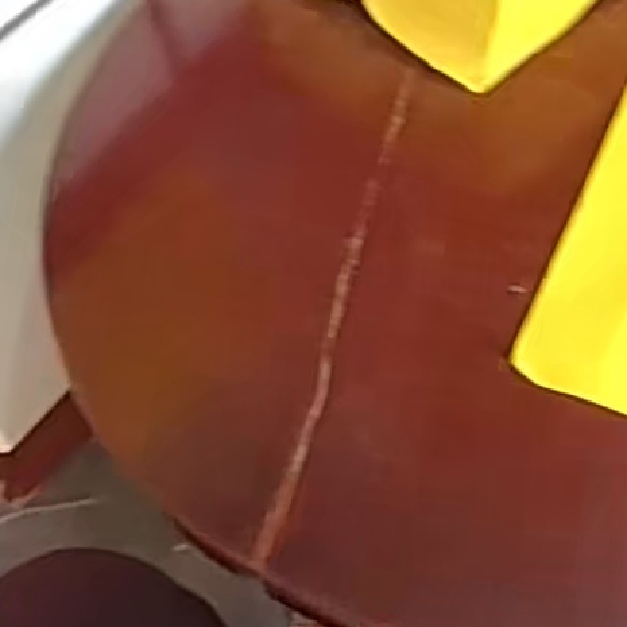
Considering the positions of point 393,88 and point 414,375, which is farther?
point 393,88

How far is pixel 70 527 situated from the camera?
1147 mm

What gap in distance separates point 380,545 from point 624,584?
131 millimetres

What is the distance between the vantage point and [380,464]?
587 mm

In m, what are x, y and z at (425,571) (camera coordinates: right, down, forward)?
(0.061, 0.139, 0.558)

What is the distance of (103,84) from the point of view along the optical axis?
85.3cm

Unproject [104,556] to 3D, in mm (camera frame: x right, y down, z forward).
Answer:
(-109, 128, 566)

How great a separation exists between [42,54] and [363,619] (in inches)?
21.33

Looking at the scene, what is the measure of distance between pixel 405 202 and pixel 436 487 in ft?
0.66

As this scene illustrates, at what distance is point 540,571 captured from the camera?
54.9 cm

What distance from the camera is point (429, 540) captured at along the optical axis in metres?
0.57

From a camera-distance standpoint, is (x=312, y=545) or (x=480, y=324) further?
(x=480, y=324)

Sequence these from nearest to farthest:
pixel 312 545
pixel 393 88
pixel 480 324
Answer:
pixel 312 545 → pixel 480 324 → pixel 393 88

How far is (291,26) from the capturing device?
0.83 m

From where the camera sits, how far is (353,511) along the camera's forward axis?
57.4 centimetres

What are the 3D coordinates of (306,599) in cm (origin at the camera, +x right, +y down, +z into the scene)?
(-0.3, 14.9, 54.8)

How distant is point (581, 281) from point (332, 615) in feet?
0.82

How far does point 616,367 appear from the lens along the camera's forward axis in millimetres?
590

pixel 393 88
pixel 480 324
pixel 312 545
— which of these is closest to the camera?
pixel 312 545

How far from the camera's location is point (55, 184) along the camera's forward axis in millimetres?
770

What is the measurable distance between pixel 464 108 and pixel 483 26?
67mm

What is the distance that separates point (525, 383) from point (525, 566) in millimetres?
105
